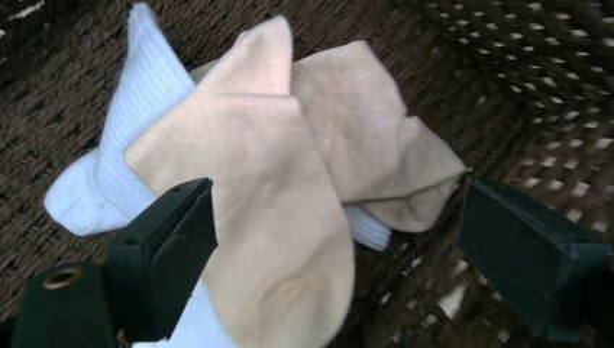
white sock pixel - x=136, y=109
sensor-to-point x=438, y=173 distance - 0.170 meters.
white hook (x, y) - Not found.
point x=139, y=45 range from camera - 0.140 meters.
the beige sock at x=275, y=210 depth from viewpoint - 0.157 meters.
